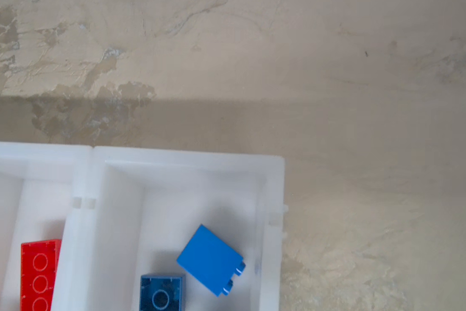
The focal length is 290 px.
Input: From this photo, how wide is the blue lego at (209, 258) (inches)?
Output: Approximately 1.5 in.
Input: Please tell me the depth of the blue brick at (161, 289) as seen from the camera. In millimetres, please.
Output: Approximately 221 mm.
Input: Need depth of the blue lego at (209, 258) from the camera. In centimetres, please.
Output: Approximately 20.7 cm.
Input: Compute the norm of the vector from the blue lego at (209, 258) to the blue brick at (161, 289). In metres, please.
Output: Approximately 0.046 m.
